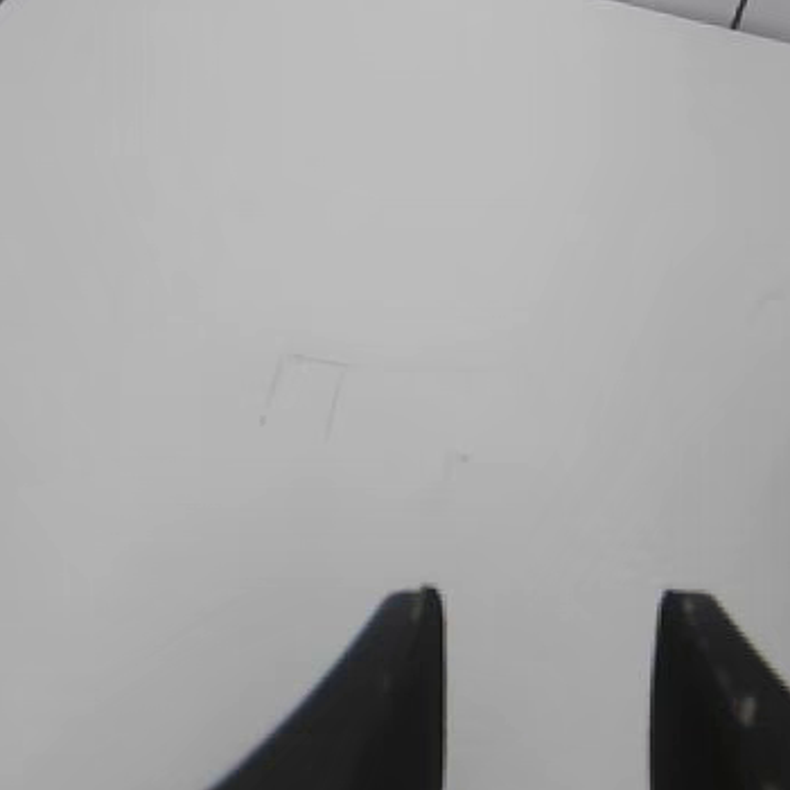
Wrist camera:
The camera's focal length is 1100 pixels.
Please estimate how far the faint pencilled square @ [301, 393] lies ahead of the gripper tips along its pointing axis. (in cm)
Approx. 28.7 cm.

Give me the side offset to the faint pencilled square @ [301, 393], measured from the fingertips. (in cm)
Left 9.1 cm.

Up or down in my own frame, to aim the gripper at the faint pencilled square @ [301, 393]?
Down.

